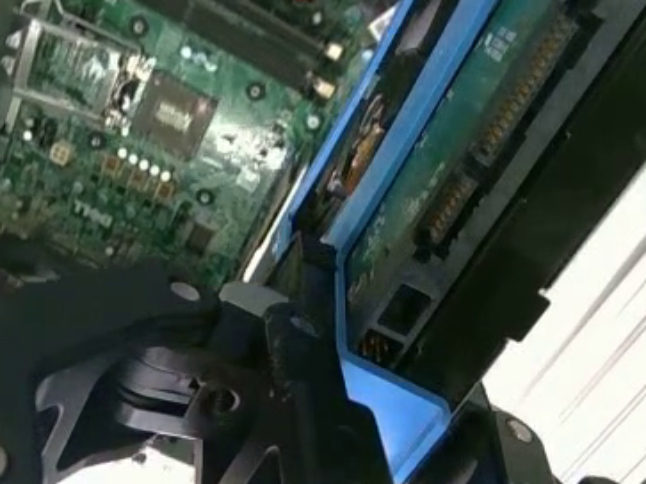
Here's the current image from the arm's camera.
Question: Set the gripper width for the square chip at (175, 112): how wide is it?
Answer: 4.3 cm.

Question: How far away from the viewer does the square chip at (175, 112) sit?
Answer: 42.7 cm.

